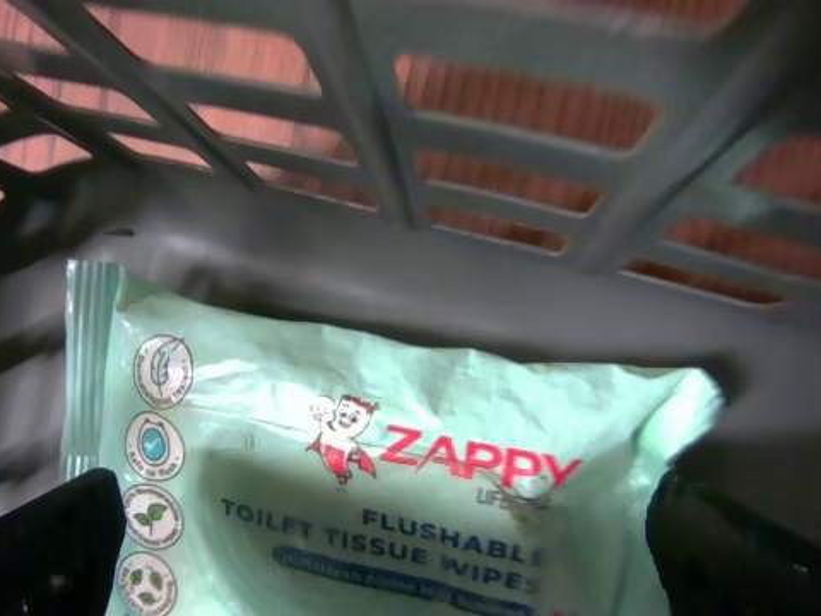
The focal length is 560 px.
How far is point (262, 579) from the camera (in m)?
0.107
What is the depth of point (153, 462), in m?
0.110
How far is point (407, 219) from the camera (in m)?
0.114
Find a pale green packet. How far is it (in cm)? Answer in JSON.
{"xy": [366, 476], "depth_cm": 9.7}
